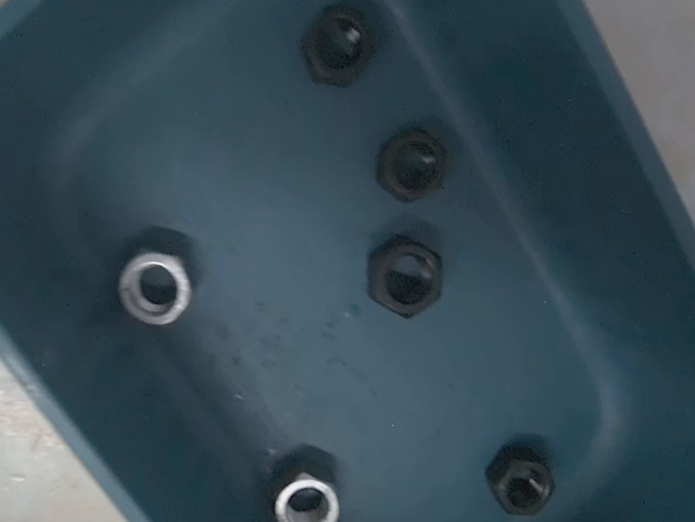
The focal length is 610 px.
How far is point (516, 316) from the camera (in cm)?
23.2
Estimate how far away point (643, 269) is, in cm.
18.6
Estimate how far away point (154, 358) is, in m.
0.220
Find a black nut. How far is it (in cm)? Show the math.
Position in the image: (405, 269)
Opposite edges: (371, 256), (438, 297)
Size in the image = sqrt((438 - 371)^2 + (297 - 256)^2) = 79 px
Real size ≈ 2.8 cm
Distance = focal length * real size / size in the image = 610 * 2.8 / 79 = 21.6 cm
